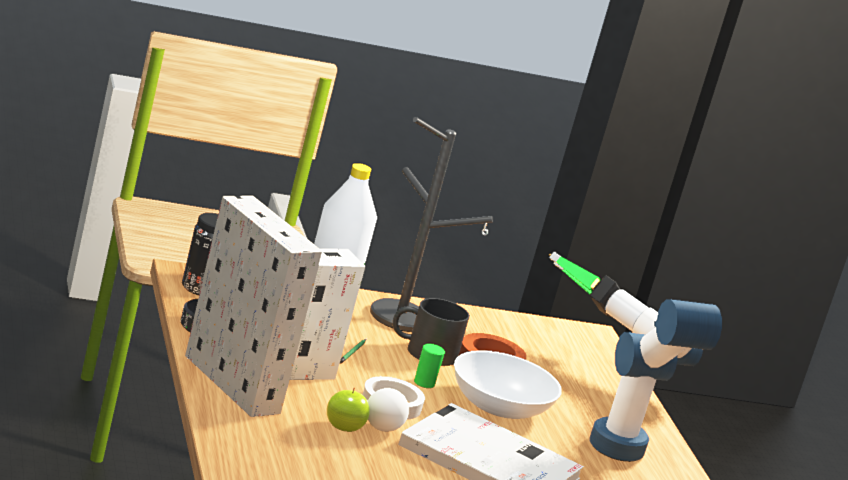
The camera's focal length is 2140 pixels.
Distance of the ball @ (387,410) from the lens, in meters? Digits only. 3.27
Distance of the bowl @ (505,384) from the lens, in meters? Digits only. 3.56
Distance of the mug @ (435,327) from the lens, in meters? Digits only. 3.56
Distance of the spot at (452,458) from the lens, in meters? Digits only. 3.24
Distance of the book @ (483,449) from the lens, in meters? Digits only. 3.29
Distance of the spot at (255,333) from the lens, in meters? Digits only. 3.22
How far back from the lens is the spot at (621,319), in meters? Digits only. 3.70
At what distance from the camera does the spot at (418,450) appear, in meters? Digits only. 3.27
